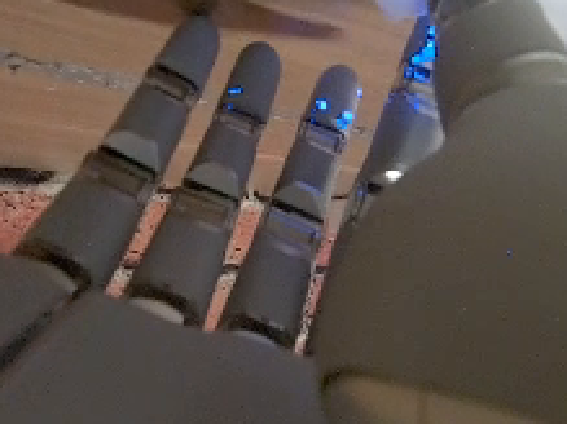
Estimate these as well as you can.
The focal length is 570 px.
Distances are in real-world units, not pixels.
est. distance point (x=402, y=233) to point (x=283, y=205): 7.5 cm.
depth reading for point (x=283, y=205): 13.3 cm.
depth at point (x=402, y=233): 6.0 cm.
